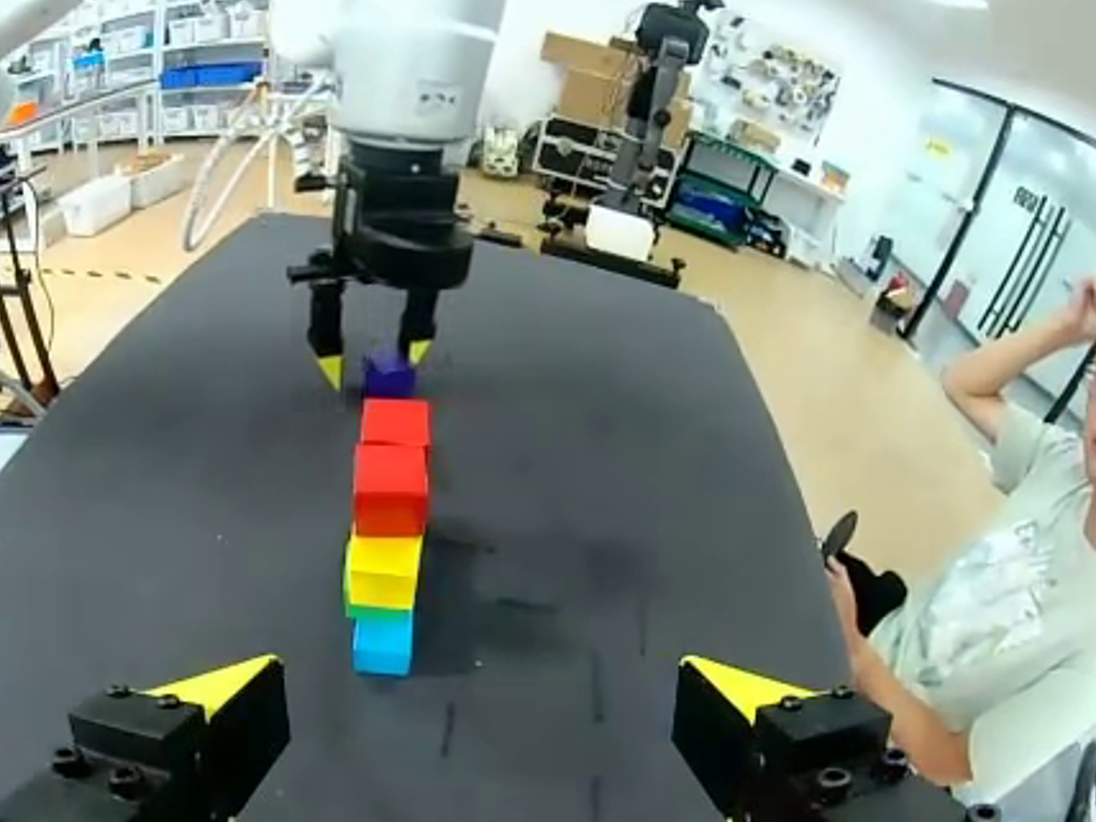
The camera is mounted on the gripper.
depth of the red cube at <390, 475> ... 222 mm
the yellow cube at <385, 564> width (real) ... 31 mm
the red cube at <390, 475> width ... 29 mm
